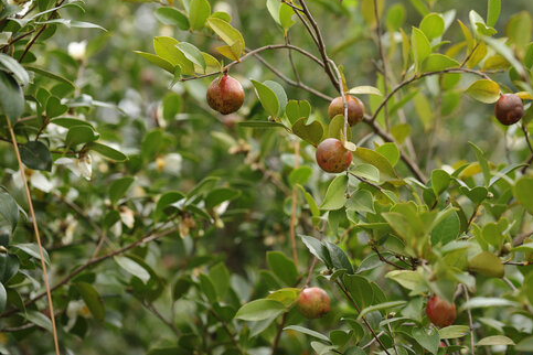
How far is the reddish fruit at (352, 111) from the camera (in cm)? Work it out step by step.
Opposite edges: (327, 109), (364, 109)
True size ≈ 3.5 cm
Apparent size = 364 − 327 = 37 px
Focal length ≈ 1350 px
Depth = focal length × true size / apparent size = 1350 × 3.5 / 37 = 127.7 cm
